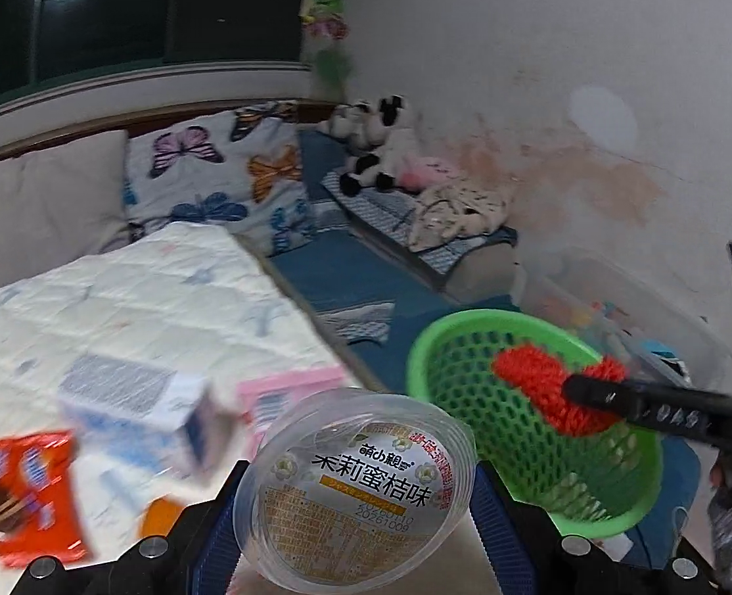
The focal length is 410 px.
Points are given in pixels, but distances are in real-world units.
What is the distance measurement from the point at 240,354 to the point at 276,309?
7.1 cm

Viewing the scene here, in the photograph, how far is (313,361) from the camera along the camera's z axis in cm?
34.9

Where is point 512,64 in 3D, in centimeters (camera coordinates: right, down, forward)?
(41.2, -68.8, 97.6)

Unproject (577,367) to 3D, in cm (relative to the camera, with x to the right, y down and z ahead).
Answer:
(25.0, 7.5, 42.6)

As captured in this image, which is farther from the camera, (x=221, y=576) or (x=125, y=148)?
(x=125, y=148)

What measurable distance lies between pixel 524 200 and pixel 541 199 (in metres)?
0.058

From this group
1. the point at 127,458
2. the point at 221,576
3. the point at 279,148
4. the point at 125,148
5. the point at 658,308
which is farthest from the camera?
the point at 279,148

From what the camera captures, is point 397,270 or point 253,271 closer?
point 253,271

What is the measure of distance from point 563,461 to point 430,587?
0.331 meters

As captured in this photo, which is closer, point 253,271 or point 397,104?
point 253,271

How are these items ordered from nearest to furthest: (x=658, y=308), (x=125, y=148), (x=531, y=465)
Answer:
(x=531, y=465) → (x=658, y=308) → (x=125, y=148)

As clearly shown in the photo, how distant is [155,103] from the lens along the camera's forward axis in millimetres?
1552

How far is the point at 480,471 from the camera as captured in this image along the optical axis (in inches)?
4.13

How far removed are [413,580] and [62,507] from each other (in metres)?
0.226

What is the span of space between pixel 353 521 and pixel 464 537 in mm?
156

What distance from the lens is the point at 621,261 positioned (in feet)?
2.787

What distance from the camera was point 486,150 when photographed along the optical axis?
3.744 ft

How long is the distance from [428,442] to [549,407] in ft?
0.591

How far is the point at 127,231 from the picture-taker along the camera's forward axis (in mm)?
988

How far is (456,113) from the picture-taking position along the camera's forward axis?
3.951 ft

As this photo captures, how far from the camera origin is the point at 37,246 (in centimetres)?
81.6

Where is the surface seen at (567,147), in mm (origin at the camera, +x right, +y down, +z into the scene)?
(516, -410, 915)

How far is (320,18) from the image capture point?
1.218 meters
